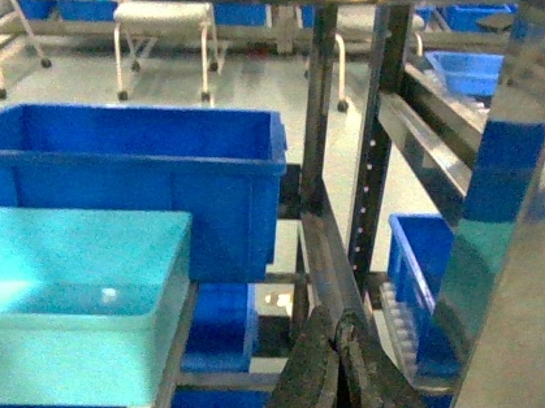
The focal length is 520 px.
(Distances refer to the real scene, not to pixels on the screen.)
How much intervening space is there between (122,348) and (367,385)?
1.342ft

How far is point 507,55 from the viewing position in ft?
0.575

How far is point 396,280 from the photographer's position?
1.082 m

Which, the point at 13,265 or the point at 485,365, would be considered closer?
the point at 485,365

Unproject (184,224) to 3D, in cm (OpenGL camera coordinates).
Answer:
(-10.8, -2.5, -65.0)

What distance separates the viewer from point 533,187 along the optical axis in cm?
14.4

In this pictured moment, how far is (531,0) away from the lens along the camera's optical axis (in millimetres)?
140

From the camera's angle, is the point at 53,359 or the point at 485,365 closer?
the point at 485,365

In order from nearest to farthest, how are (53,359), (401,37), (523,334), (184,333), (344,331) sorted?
(344,331)
(523,334)
(53,359)
(184,333)
(401,37)

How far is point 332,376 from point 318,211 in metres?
0.897

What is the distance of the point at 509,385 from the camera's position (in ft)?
0.609

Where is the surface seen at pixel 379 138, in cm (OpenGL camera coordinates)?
(19.0, 11.7, -92.1)

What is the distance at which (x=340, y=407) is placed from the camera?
88mm

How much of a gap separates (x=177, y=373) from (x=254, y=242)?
20.4 cm

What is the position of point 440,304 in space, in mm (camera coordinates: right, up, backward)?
(69, -41, -211)

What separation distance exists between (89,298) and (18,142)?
443 mm

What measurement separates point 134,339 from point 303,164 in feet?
1.958

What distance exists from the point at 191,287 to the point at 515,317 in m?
0.575

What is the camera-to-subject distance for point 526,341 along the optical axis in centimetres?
17.4

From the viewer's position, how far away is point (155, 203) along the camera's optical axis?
67.4cm

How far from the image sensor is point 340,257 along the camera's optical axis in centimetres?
72.3

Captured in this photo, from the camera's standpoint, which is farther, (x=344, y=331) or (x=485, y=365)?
(x=485, y=365)

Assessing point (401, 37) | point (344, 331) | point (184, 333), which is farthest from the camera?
point (401, 37)
